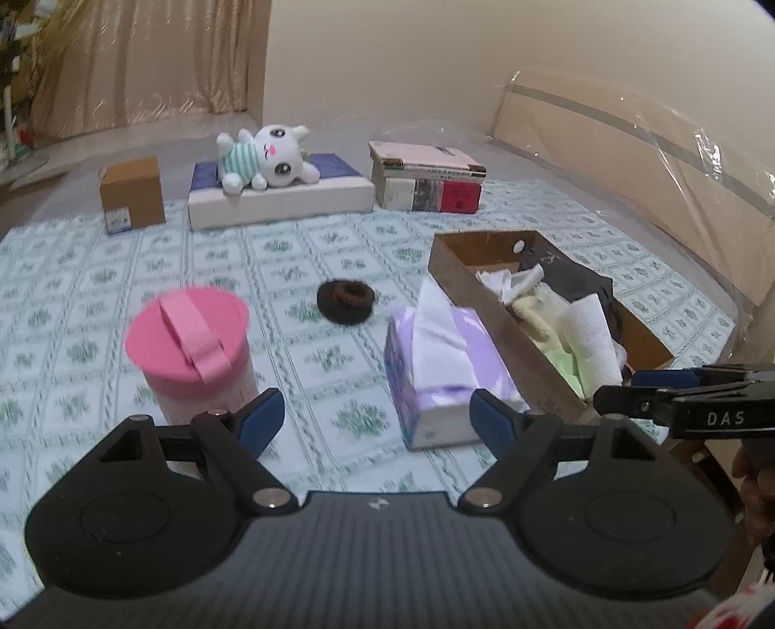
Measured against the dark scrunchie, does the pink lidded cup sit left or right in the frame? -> left
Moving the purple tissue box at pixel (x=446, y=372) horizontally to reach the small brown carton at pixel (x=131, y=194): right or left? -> left
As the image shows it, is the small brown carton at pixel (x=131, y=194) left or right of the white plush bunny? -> left
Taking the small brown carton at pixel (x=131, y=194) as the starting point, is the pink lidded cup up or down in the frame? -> down
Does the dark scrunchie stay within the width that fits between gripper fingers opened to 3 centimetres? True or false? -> False
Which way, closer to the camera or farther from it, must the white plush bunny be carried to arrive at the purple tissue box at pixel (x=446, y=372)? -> closer
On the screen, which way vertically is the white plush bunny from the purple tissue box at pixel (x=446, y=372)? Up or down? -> up
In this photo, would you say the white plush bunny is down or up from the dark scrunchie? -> up
